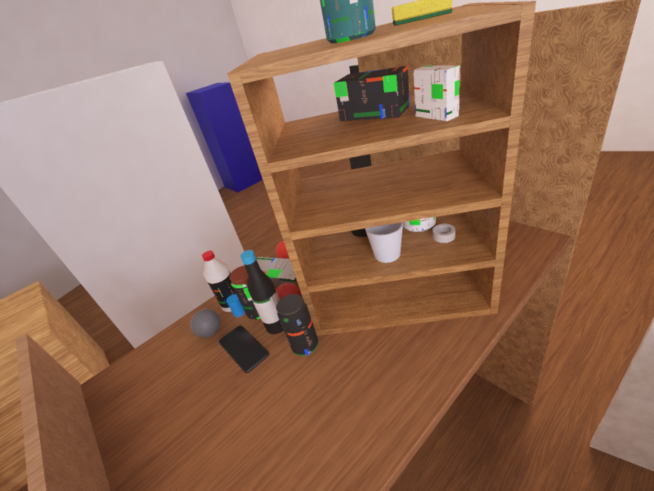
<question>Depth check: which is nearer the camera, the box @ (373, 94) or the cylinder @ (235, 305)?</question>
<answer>the box</answer>
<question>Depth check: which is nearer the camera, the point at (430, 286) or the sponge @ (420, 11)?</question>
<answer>the sponge @ (420, 11)</answer>
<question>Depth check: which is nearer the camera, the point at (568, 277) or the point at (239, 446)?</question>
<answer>the point at (239, 446)</answer>
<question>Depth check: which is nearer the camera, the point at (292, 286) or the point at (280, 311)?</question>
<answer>the point at (280, 311)</answer>
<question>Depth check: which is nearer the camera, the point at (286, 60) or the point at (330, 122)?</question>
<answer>the point at (286, 60)</answer>
